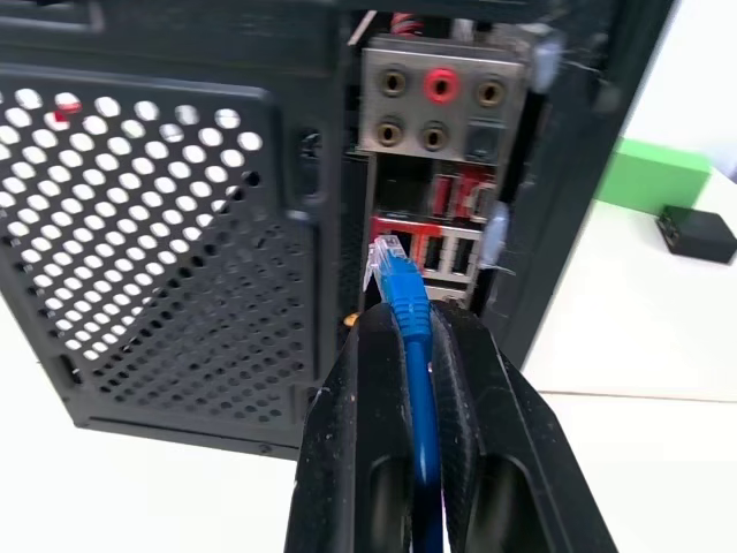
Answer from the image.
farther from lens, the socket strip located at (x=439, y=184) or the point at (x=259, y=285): The point at (x=259, y=285).
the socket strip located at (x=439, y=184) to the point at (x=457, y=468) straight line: 86mm.
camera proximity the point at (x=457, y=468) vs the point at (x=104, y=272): The point at (x=457, y=468).
